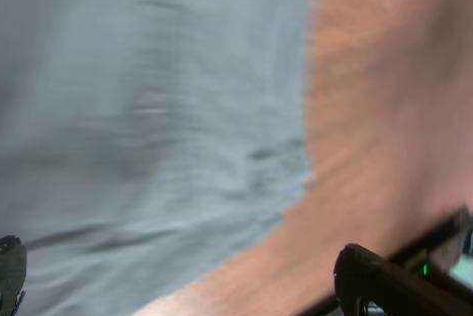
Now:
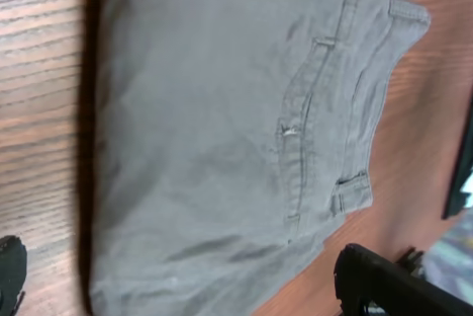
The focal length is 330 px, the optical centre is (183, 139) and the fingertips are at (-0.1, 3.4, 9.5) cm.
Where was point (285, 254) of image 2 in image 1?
[201, 235]
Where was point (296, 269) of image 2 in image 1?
[236, 247]
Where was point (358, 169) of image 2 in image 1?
[282, 139]
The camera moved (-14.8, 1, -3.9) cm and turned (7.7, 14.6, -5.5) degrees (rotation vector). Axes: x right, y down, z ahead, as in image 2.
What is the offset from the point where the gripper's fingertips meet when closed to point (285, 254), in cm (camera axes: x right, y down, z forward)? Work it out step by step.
Same point in image 1: (201, 235)
Lens distortion: small
Corrected for the turn = (201, 235) rotated by (-7.7, -14.6, 5.5) degrees = (102, 286)
Parallax in x = 102 − 285 = -183 px
Pixels from centre = 102 − 183 = -81 px
Depth = (focal length × move right − pixels from centre × move ahead) / parallax = (330 × (-14.8) − (-81) × (-3.9)) / (-183) = (-4884 − 315.9) / (-183) = -5199.9 / (-183) = 28.4 cm
Right of the camera ≈ 8.9 cm
Down from the camera ≈ 10.0 cm
Offset = (right, down, depth) − fingertips = (8.9, 10.0, 28.4) − (-0.1, 3.4, 9.5) = (9.0, 6.6, 18.9) cm
Between the fingers? no
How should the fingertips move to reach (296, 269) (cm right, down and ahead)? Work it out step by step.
Same point in image 1: (236, 247)
Lens distortion: small
Corrected for the turn = (236, 247) rotated by (-7.7, -14.6, 5.5) degrees = (139, 299)
Parallax in x = 139 − 296 = -157 px
Pixels from centre = 139 − 183 = -44 px
Depth = (focal length × move right − pixels from centre × move ahead) / parallax = (330 × (-14.8) − (-44) × (-3.9)) / (-157) = (-4884 − 171.6) / (-157) = -5055.6 / (-157) = 32.2 cm
Right of the camera ≈ 11.2 cm
Down from the camera ≈ 12.9 cm
Offset = (right, down, depth) − fingertips = (11.2, 12.9, 32.2) − (-0.1, 3.4, 9.5) = (11.3, 9.5, 22.7) cm
Between the fingers? no
